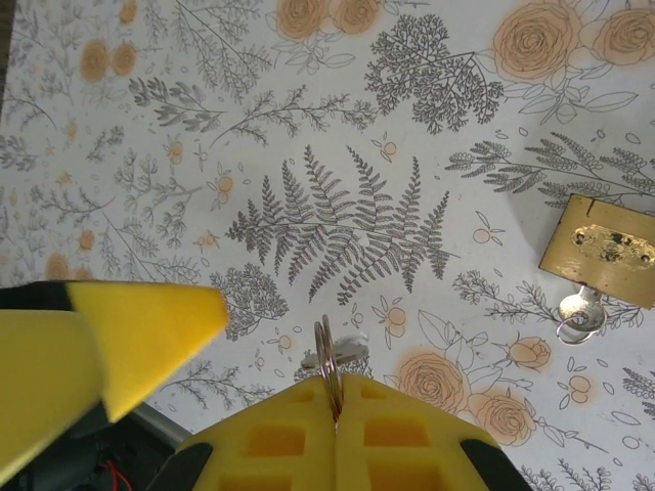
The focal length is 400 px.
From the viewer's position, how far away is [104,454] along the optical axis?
1.099 feet

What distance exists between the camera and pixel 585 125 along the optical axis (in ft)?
0.640

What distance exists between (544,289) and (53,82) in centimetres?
45.9

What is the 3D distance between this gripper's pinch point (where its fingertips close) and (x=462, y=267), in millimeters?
149

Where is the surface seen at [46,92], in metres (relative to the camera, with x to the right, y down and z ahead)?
(-0.281, -0.151, 0.390)

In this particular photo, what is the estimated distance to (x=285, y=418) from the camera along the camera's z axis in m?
0.071

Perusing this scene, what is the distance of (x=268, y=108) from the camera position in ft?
0.906

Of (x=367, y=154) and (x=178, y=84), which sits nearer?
(x=367, y=154)

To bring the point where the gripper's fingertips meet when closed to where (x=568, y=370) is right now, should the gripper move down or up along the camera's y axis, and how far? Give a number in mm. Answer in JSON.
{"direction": "down", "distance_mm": 28}

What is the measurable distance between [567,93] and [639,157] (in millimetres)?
45

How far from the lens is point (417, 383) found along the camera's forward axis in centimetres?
23.3

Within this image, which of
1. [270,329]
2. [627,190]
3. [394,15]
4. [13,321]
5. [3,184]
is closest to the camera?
[13,321]

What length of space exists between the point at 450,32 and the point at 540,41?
4.7cm

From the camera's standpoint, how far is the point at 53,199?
0.387 m

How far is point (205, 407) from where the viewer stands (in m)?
0.303

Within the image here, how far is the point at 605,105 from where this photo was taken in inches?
7.54

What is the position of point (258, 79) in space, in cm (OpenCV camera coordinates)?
(-5.1, -11.7, 28.0)

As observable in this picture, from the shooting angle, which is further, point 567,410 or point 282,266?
point 282,266

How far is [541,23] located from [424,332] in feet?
0.577

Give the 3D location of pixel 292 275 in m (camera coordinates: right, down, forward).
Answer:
(-0.026, 0.020, 0.269)

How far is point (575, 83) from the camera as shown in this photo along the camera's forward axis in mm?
197

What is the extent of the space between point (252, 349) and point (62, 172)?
265 mm

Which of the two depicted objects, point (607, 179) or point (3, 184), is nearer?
point (607, 179)

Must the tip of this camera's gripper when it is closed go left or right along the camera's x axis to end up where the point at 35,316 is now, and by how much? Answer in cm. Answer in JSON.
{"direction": "left", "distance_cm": 4.8}

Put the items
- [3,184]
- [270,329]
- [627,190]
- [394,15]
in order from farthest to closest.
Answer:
[3,184] → [270,329] → [394,15] → [627,190]

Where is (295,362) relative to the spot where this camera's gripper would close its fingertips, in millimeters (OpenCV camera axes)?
(-25, 43, 175)

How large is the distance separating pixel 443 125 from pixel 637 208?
0.103 metres
